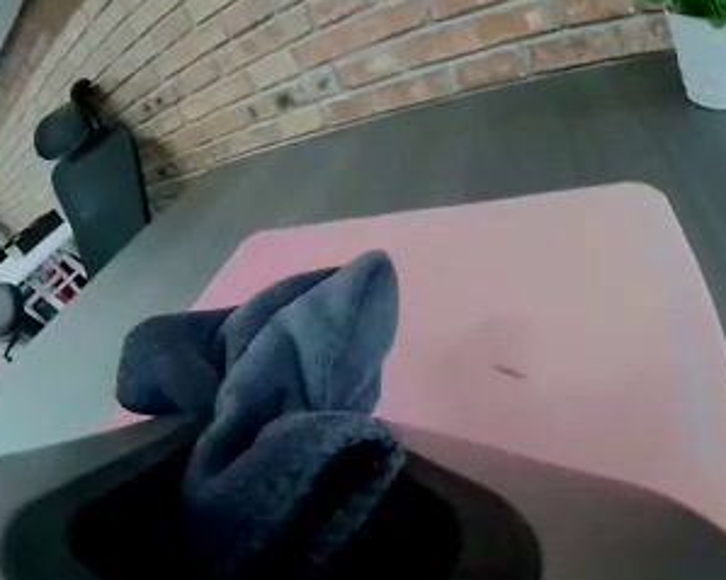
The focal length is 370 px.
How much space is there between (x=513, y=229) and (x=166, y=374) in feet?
0.93

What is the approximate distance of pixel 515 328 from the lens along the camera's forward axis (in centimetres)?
24.0

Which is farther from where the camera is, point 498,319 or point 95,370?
point 95,370

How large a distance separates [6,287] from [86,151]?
0.99 metres

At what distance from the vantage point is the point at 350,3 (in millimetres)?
481

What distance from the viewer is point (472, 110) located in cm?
49.6

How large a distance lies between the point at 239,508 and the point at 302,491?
0.052 feet

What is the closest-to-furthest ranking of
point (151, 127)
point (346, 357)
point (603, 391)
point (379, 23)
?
1. point (346, 357)
2. point (603, 391)
3. point (379, 23)
4. point (151, 127)

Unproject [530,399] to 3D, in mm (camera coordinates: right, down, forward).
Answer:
(94, 62, 205)

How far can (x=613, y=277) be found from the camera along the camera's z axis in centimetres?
23.6

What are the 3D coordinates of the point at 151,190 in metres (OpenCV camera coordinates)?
(-0.655, -0.304, 0.987)

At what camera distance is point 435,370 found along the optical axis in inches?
9.47

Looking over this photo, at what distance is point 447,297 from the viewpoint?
10.99 inches

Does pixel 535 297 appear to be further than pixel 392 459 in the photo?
Yes

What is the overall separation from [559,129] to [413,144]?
18.8cm

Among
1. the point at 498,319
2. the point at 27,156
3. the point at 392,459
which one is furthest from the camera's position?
the point at 27,156

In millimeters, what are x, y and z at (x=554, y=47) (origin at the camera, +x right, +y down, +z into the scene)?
(299, -337, 457)

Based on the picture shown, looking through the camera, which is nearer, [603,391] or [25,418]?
[603,391]

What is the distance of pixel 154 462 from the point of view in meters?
0.07

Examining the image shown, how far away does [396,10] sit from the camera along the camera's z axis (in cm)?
47.6

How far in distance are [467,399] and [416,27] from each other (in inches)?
21.19

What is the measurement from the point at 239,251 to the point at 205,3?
516 millimetres

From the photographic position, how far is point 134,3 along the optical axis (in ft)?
1.76
